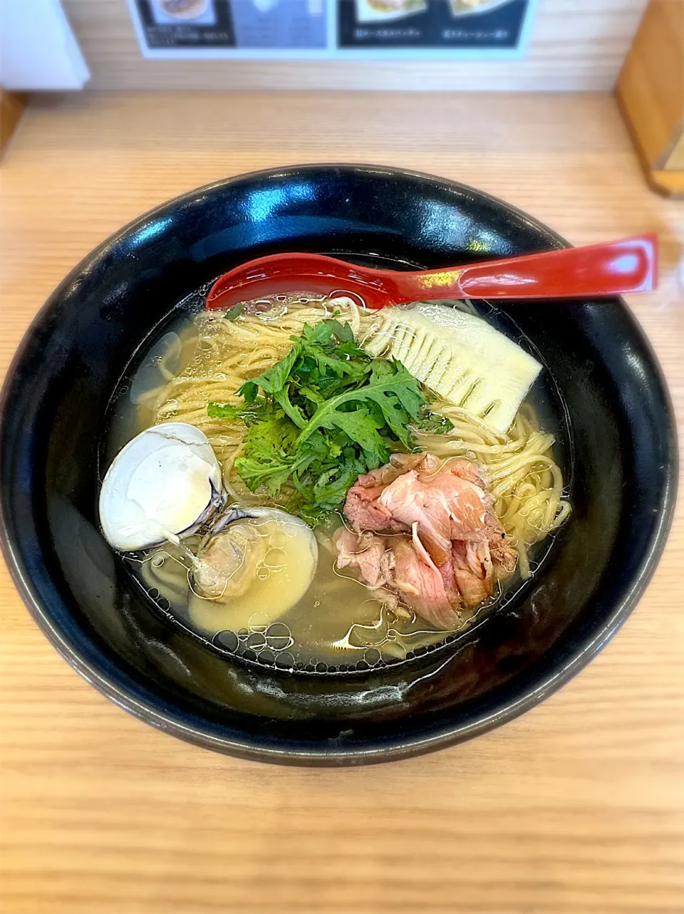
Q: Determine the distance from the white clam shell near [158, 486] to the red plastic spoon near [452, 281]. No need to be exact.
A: Around 13 centimeters, point to point.
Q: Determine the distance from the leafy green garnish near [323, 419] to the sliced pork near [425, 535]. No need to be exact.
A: Around 5 centimeters, point to point.
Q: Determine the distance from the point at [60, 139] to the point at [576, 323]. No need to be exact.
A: Around 25 centimeters, point to point.
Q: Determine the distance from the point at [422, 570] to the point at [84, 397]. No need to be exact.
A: Around 13 centimeters, point to point.
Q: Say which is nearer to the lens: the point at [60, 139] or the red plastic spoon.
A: The red plastic spoon is closest.
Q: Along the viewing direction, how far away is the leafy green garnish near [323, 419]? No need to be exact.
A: Estimated at 26 centimeters.
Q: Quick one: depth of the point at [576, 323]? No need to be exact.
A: 27 centimeters or so.
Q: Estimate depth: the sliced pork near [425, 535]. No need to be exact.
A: 26 centimeters from the camera.
